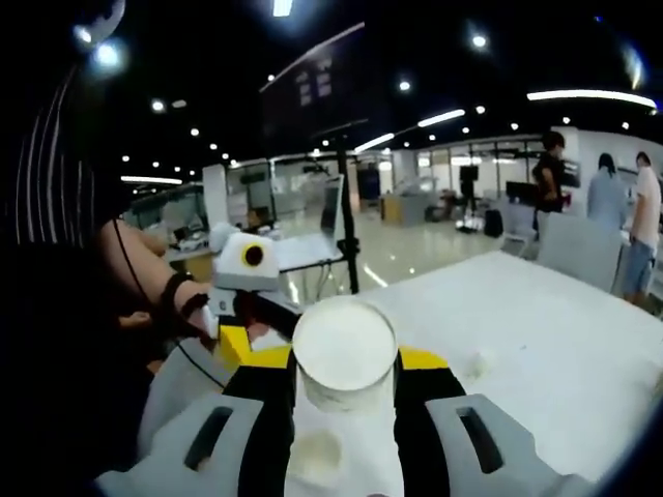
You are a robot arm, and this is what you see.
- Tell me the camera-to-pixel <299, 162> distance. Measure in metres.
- about 6.213 metres
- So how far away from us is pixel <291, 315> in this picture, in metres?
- about 0.234 metres
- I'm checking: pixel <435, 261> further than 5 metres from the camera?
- no
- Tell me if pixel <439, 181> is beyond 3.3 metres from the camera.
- yes
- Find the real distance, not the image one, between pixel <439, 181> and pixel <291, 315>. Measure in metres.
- about 6.464 metres
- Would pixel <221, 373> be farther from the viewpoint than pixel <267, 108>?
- no
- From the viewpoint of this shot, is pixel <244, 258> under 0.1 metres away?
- no
